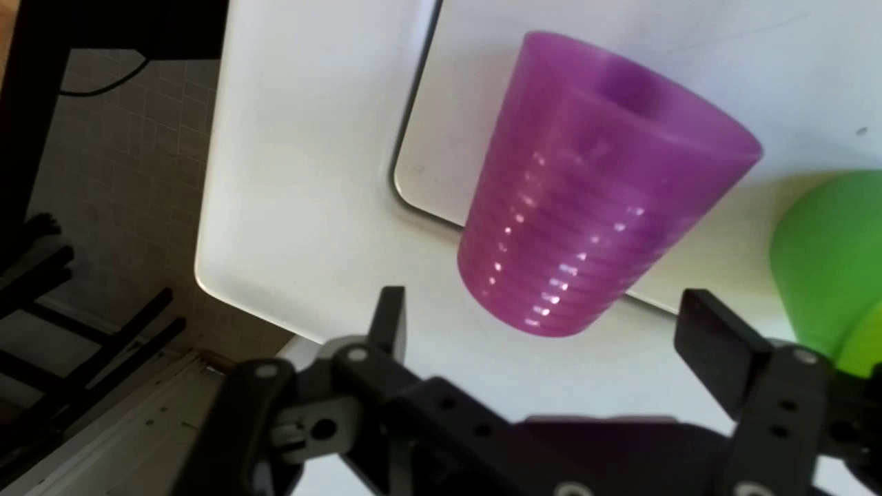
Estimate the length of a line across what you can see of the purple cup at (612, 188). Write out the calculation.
True span ≈ 9.8 cm
Opposite edges: (563, 336), (651, 71)
Span in pixels = √((651 − 563)² + (336 − 71)²) = 279 px
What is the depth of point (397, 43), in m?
0.202
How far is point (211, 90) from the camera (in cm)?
123.0
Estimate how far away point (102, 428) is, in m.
1.217
